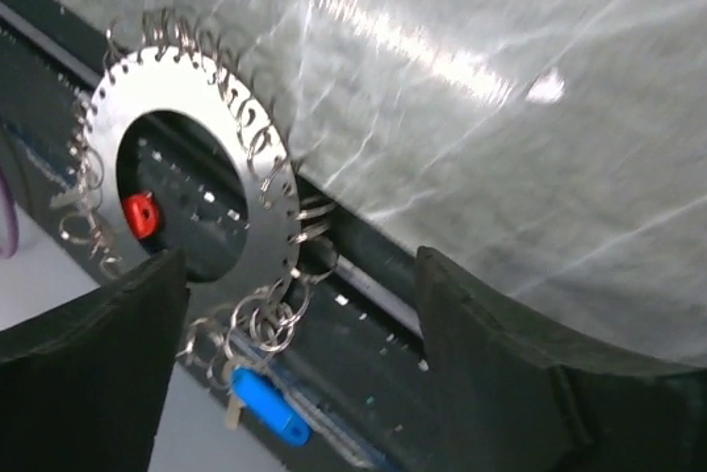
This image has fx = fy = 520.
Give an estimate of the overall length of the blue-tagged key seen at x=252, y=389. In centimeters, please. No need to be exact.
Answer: 5
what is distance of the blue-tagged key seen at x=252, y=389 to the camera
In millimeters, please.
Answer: 252
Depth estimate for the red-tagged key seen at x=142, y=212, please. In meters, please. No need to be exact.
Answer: 0.27
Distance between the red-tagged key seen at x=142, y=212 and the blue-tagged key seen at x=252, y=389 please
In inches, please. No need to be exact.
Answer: 4
